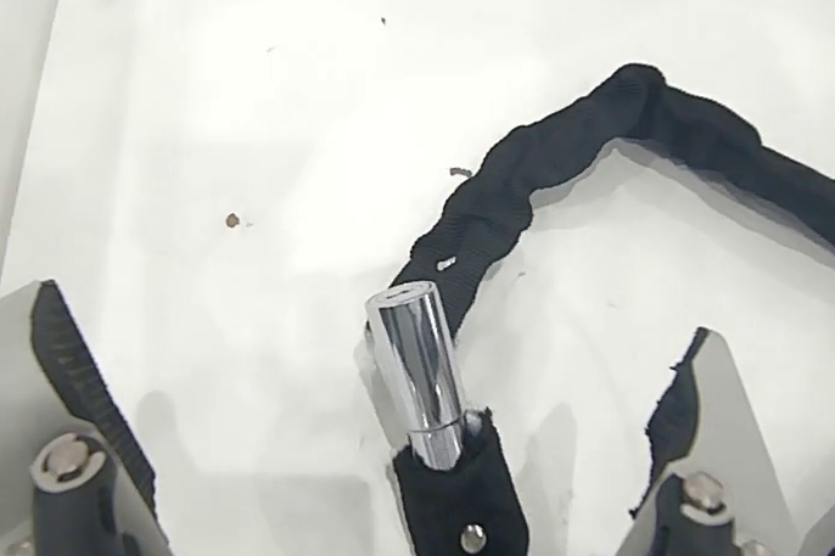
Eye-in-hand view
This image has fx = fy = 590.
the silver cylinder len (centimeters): 4.7
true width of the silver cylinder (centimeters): 1.9
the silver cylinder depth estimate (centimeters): 14.3
